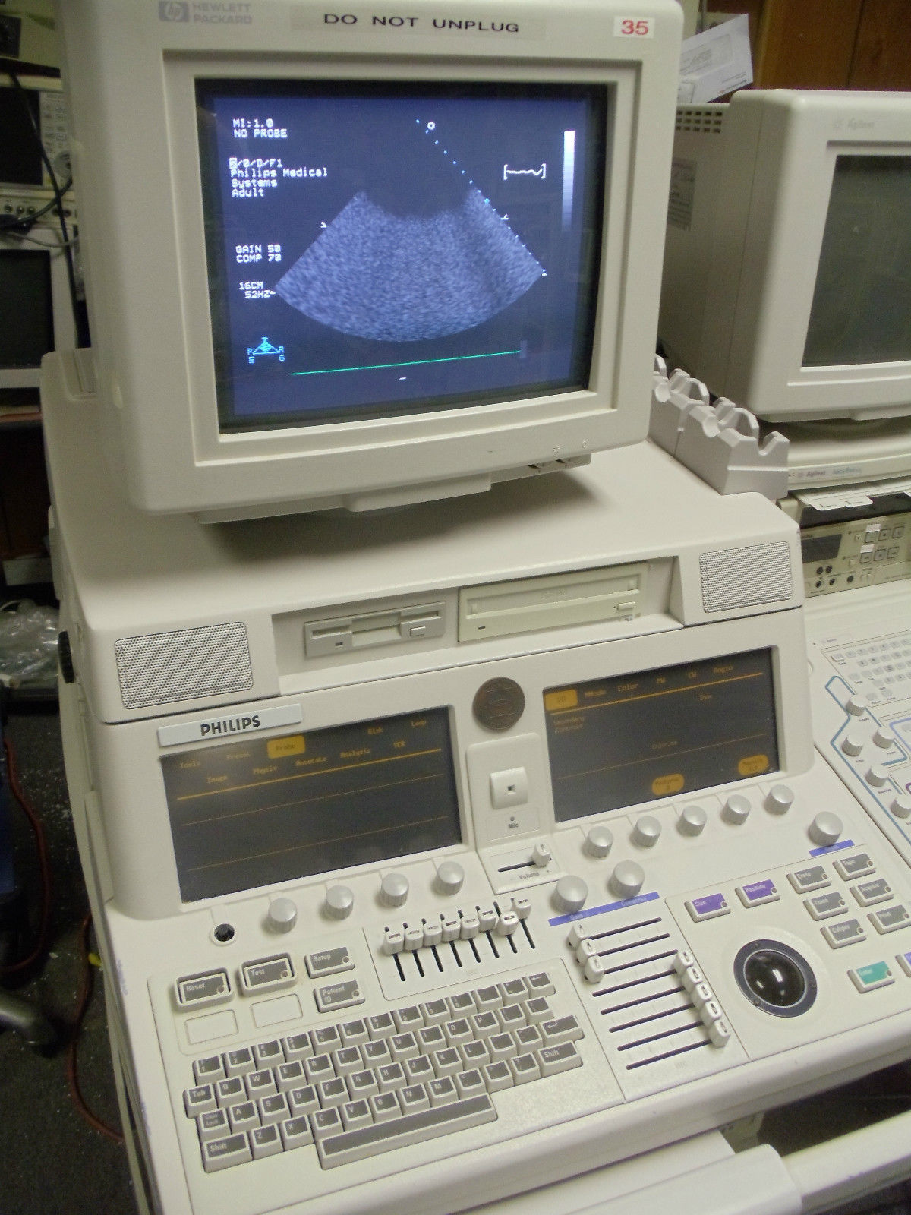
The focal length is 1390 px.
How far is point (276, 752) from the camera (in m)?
1.039
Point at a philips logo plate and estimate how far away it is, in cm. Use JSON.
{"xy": [228, 724], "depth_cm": 100.8}
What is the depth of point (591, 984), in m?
1.005
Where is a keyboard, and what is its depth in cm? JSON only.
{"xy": [380, 1077], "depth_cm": 93.8}
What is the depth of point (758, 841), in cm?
111.3
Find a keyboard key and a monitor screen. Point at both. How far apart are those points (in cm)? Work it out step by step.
Keyboard key: pixel (405, 1130), depth ≈ 91.7 cm
Monitor screen: pixel (400, 243), depth ≈ 97.9 cm
Offset in the image plane ≈ 60.1 cm
Depth offset = 97.9 − 91.7 = 6.2 cm
Distance = √(offset in the image plane² + depth offset²) = √(60.1² + 6.2²) = 60.4 cm
